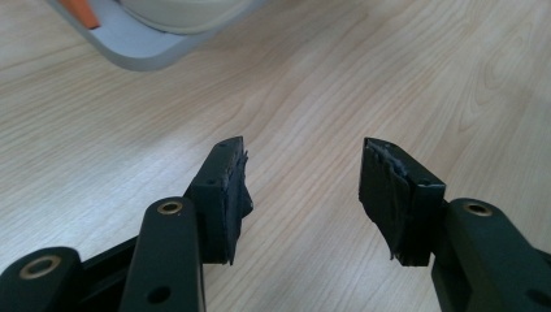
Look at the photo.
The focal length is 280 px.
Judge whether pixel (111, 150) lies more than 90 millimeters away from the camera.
yep

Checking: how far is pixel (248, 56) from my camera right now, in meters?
Close to 0.191 meters.

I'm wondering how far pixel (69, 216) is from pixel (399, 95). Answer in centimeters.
It comes to 23.2 centimeters.

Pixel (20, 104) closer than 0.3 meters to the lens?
yep

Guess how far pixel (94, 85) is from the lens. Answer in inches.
I'd estimate 6.0 inches.

